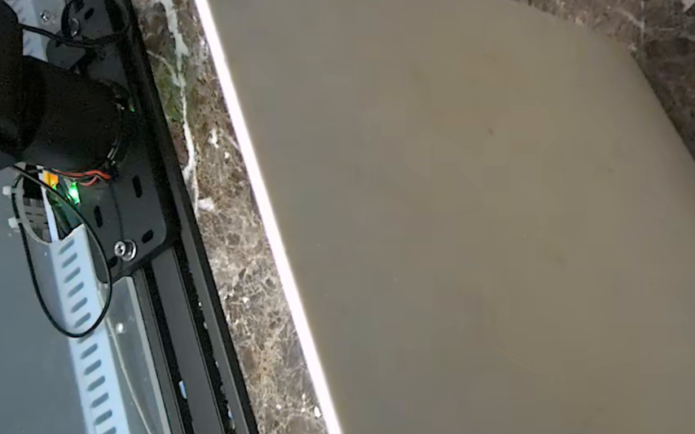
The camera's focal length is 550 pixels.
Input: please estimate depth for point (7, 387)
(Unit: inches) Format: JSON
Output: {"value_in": 18.9}
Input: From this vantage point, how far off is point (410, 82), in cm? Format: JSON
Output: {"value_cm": 12.3}
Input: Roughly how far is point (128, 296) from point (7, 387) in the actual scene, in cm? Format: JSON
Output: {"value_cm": 14.9}
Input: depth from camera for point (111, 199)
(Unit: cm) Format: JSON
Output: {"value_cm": 42.4}
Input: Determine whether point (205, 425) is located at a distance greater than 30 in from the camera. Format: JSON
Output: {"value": false}
